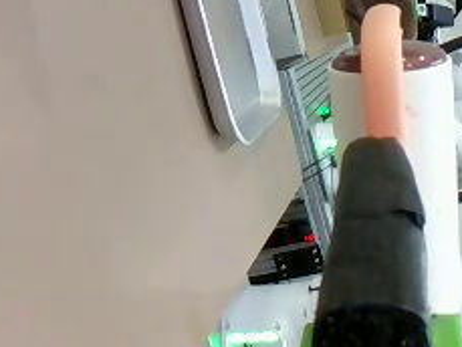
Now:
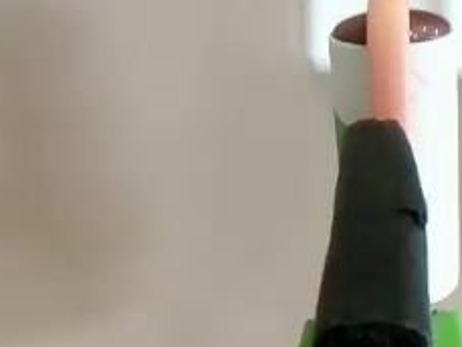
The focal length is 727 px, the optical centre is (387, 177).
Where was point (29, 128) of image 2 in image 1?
out of view
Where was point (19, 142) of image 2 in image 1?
out of view
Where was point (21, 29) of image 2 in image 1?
out of view
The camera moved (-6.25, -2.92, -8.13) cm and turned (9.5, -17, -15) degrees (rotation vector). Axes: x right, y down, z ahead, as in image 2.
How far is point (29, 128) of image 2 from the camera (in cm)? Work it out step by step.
In image 1: out of view, so can't triangulate
Depth ≈ 26.8 cm
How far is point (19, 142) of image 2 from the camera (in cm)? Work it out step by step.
In image 1: out of view, so can't triangulate
Depth ≈ 26.2 cm
